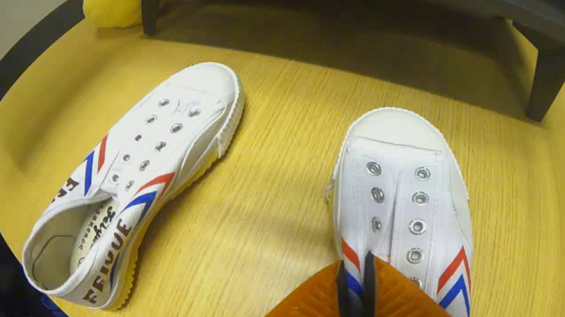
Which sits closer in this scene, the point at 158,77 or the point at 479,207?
the point at 479,207

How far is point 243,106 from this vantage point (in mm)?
227

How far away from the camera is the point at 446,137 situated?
0.194 metres

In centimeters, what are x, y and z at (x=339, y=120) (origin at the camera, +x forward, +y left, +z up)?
(21.1, -4.4, 3.3)

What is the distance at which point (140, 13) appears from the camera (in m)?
0.290

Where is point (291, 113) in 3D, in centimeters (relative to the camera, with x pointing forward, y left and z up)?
(21.8, -0.7, 4.0)

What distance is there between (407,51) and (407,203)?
19.6 centimetres

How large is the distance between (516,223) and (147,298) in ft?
0.888

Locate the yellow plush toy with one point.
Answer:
[111, 2]

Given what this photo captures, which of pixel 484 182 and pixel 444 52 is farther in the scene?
pixel 444 52

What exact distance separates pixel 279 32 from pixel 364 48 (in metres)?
0.093

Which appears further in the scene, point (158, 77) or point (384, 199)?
point (158, 77)

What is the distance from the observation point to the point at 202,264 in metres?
0.167

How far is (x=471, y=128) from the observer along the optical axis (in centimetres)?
19.6

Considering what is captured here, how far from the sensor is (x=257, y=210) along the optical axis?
18.3cm

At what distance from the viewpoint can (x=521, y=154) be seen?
17.6cm

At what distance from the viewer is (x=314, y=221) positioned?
175 millimetres

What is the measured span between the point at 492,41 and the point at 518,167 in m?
0.214
